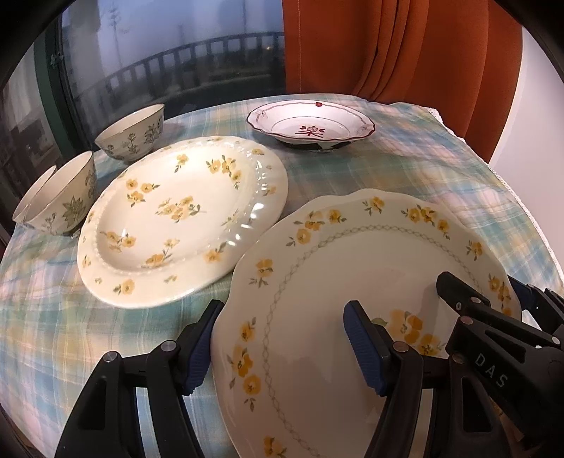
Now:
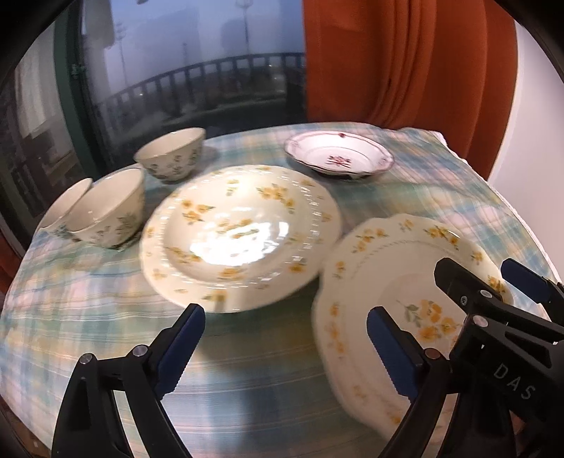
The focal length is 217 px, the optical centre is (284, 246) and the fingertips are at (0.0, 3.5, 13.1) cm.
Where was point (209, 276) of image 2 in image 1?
[131, 263]
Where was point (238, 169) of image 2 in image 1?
[189, 143]
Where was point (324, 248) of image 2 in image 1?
[255, 230]
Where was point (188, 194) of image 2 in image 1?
[134, 173]
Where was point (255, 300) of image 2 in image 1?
[159, 295]
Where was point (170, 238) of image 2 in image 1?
[107, 222]
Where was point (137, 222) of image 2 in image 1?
[84, 206]
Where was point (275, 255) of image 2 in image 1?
[205, 238]
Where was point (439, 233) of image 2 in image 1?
[422, 215]
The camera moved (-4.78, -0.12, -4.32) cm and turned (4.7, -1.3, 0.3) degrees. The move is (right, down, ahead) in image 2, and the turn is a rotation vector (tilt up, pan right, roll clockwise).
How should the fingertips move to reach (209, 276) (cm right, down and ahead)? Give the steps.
Same point in image 1: (131, 263)
Lens distortion: too large to triangulate
Estimated depth ≈ 18.4 cm
Right of the camera ≈ -6.7 cm
Down from the camera ≈ 2.7 cm
From the fingertips = (right, down, depth) - fingertips = (-6.7, 2.7, 18.4) - (0.0, 3.5, 13.1) = (-6.7, -0.8, 5.3) cm
Between the fingers? no
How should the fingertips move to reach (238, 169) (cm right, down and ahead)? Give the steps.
Same point in image 1: (189, 143)
Lens distortion: too large to triangulate
Estimated depth ≈ 27.3 cm
Right of the camera ≈ -6.1 cm
Down from the camera ≈ -10.3 cm
From the fingertips = (right, down, depth) - fingertips = (-6.1, -10.3, 27.3) - (0.0, 3.5, 13.1) = (-6.1, -13.8, 14.2) cm
Between the fingers? no
